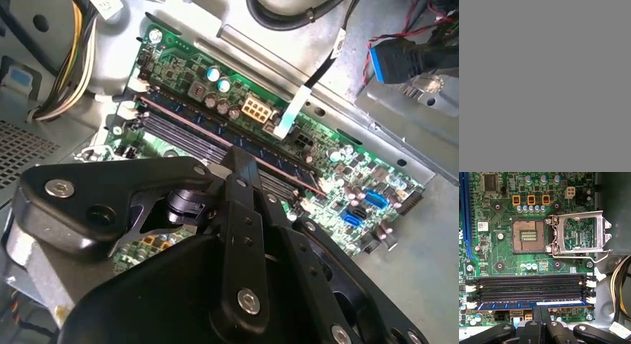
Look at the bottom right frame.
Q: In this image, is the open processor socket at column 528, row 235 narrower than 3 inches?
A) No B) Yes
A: B
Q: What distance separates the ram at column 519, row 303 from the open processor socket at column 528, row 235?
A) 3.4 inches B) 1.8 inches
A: A
